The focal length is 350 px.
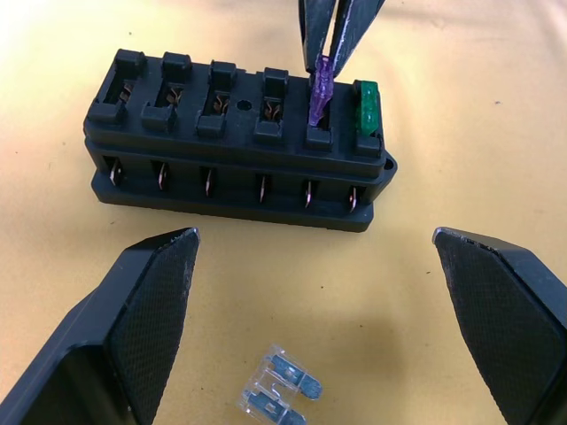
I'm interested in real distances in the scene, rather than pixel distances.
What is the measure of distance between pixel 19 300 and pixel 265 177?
8.3 centimetres

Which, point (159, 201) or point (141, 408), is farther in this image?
point (159, 201)

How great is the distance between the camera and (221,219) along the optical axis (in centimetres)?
12.6

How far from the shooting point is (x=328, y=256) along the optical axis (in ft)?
0.400

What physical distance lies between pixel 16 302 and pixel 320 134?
0.342 feet

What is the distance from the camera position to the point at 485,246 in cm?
7.8

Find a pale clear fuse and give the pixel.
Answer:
(283, 390)

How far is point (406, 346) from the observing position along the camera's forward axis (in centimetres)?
10.7

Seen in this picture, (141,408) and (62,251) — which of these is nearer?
(141,408)

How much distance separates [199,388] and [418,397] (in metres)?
0.062

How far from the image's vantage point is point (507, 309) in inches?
2.75

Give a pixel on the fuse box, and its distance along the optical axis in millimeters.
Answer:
(239, 142), 107 millimeters

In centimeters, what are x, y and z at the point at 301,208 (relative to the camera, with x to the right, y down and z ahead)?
(0.6, -0.1, 12.1)

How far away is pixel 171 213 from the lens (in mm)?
125

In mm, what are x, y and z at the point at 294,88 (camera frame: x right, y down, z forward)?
(4, -42, 121)

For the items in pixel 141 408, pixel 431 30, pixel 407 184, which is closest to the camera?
pixel 141 408

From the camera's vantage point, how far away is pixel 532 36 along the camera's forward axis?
19.3 centimetres

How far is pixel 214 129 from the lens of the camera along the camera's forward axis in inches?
4.12

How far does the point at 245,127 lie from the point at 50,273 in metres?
0.077
